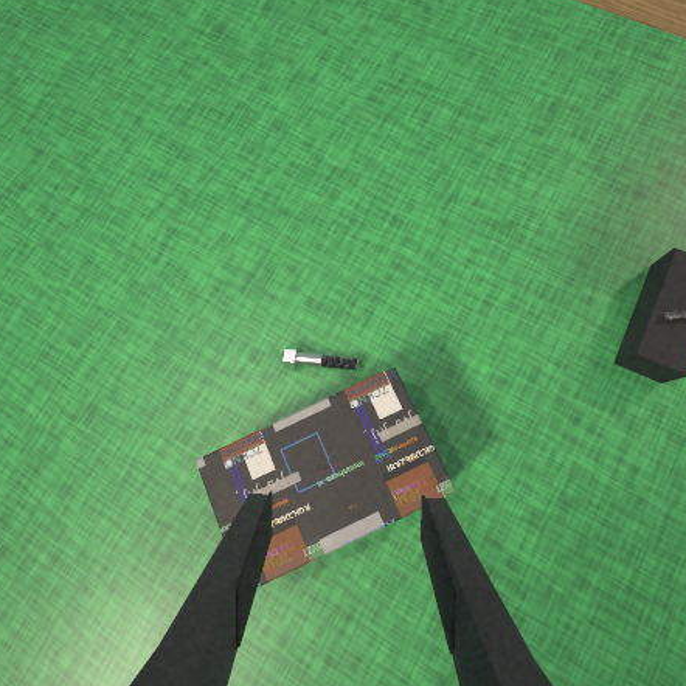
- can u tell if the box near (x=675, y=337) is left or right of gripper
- Right!
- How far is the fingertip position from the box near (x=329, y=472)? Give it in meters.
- Roughly 0.142 m.
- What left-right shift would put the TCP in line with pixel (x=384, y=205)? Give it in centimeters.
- I'd say 2.3 cm to the right.
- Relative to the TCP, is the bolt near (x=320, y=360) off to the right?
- Nope.
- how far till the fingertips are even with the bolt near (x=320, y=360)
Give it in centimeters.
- Something like 19.6 cm.
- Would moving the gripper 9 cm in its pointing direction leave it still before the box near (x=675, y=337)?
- Yep.
